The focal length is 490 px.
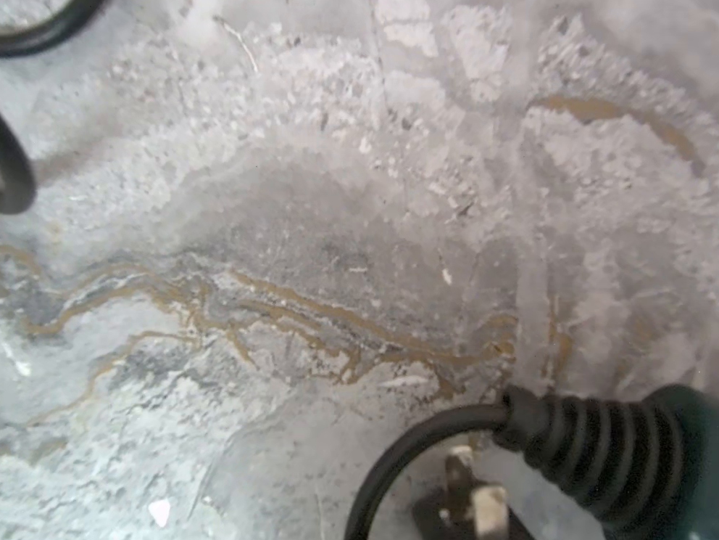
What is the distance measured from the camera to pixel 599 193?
110 mm

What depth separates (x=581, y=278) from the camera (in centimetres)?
11.0

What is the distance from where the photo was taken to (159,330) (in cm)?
11.7

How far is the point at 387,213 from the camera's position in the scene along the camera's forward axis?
11.3 cm

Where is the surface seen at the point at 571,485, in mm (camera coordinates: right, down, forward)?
(40, 38, 90)

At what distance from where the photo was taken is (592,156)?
0.110 m

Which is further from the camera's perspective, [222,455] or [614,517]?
[222,455]

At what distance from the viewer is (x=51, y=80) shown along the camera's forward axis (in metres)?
0.119

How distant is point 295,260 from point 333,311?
14 mm

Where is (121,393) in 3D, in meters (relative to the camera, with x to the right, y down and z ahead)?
(-0.058, 0.028, 0.117)

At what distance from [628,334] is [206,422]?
10.0 cm

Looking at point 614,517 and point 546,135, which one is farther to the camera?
point 546,135

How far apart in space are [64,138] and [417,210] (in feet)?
0.281

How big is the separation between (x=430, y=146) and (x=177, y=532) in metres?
0.105

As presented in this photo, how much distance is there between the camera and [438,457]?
0.112 metres

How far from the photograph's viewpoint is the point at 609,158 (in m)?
0.110

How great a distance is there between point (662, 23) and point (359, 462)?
114mm

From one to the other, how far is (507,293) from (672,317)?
0.122ft

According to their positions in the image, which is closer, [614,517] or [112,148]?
[614,517]

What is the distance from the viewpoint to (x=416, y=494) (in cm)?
11.2

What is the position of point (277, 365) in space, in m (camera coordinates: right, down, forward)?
(-0.020, 0.021, 0.115)
